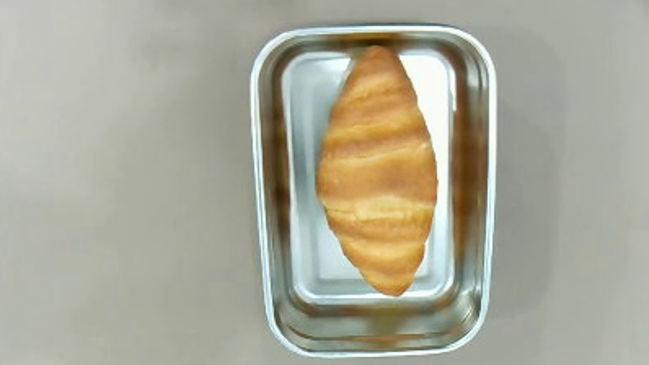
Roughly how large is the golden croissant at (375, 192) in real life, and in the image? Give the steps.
Real size ≈ 12.4 cm
Edges: (360, 272), (400, 61)
Size in the image = √((400 − 360)² + (272 − 61)²) = 215 px
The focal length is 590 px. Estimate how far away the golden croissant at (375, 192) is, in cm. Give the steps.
Distance = focal length × real size ÷ size in the image = 590 × 12.4 ÷ 215 = 34.0 cm
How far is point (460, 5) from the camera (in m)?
0.322
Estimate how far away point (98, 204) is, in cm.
37.3
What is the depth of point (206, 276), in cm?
38.7
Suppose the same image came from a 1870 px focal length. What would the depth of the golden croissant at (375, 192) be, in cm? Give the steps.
Distance = focal length × real size ÷ size in the image = 1870 × 12.4 ÷ 215 = 107.9 cm
